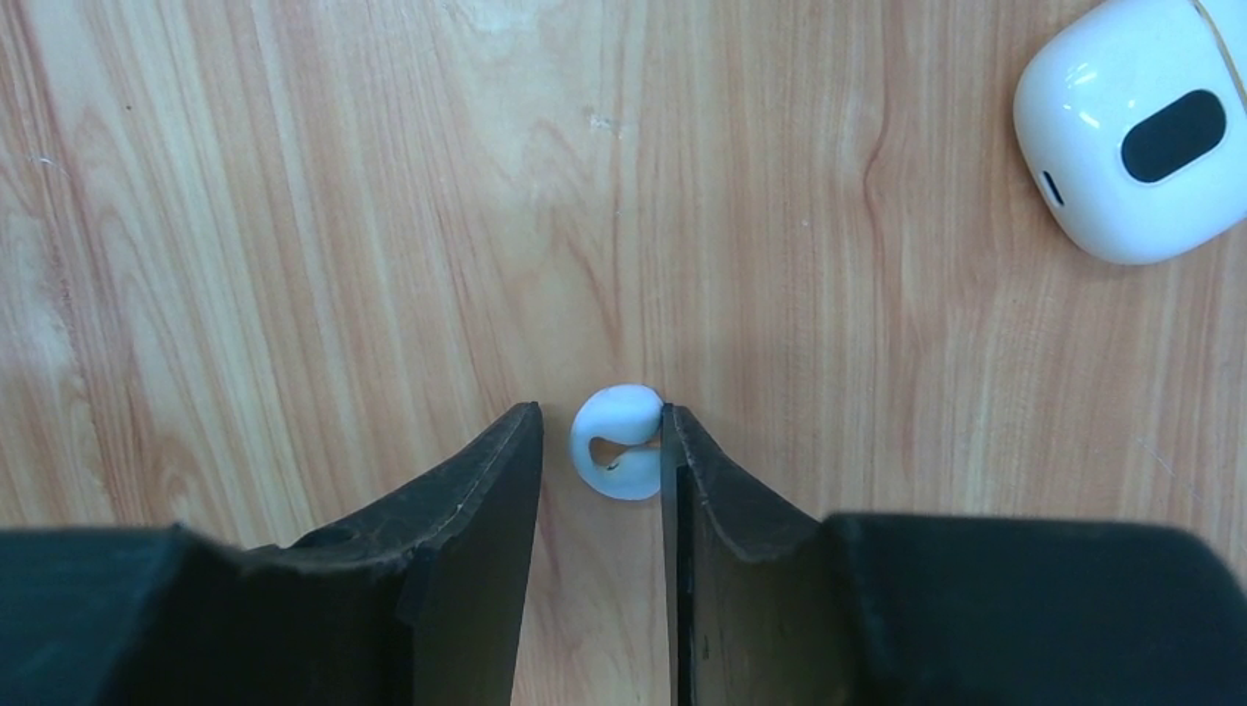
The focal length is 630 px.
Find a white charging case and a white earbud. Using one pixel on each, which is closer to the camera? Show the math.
White charging case: pixel (1131, 94), depth ≈ 11.9 cm
White earbud: pixel (621, 412), depth ≈ 15.0 cm
Comparison: 11.9 < 15.0
Closer: white charging case
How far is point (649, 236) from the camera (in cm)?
14.5
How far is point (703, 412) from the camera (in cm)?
15.5
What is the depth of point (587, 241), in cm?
14.5
